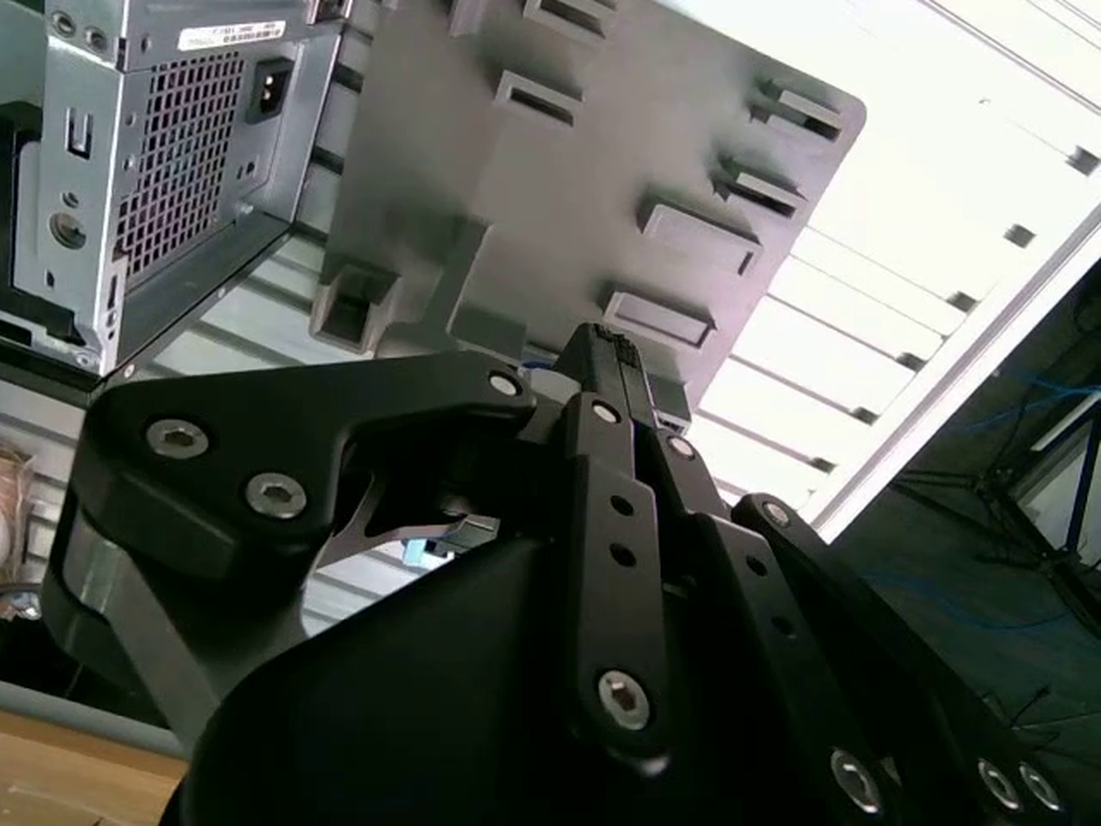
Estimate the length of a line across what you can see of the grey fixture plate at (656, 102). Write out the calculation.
True size ≈ 21.5 cm
Edge pixels: (360, 114), (796, 237)
Apparent size = √((796 - 360)² + (237 - 114)²) = 453 px
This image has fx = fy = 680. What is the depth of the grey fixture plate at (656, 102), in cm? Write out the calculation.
Depth = focal length × true size / apparent size = 680 × 21.5 / 453 = 32.3 cm
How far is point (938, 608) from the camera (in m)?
1.565
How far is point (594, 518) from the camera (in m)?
0.089
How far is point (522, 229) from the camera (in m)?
0.337
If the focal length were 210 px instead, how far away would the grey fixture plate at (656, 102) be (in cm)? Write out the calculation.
Depth = focal length × true size / apparent size = 210 × 21.5 / 453 = 10.0 cm
